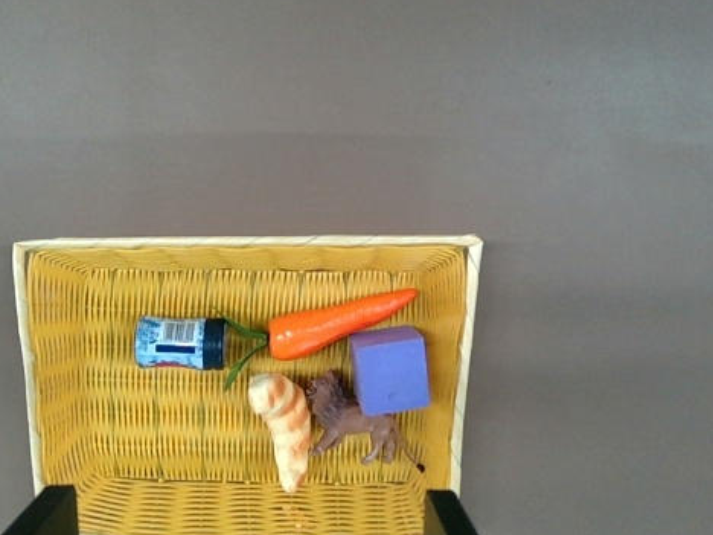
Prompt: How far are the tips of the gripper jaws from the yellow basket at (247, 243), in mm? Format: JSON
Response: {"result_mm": 305}

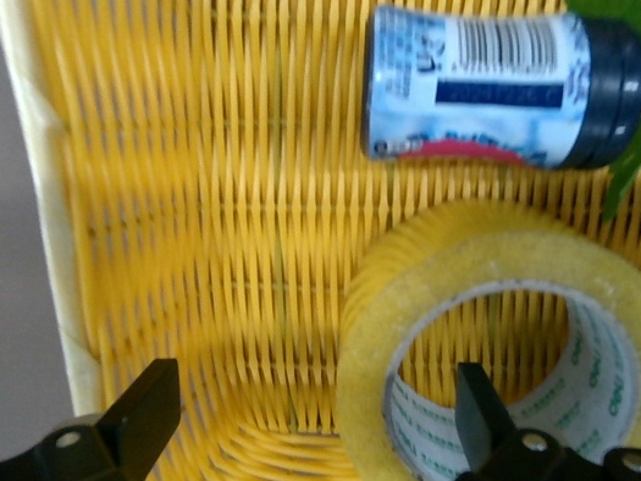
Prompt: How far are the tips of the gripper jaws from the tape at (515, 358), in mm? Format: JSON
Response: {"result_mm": 85}

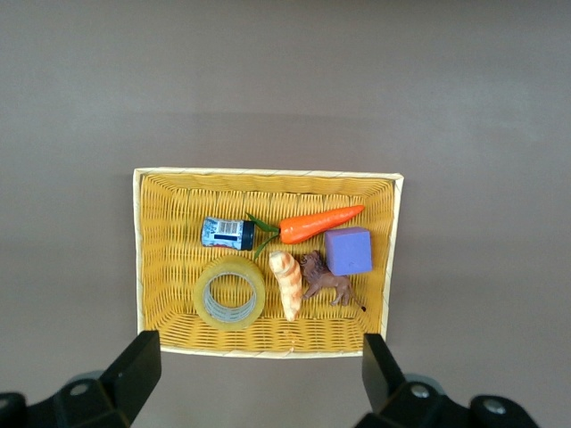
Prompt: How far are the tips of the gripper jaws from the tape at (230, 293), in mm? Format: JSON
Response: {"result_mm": 417}

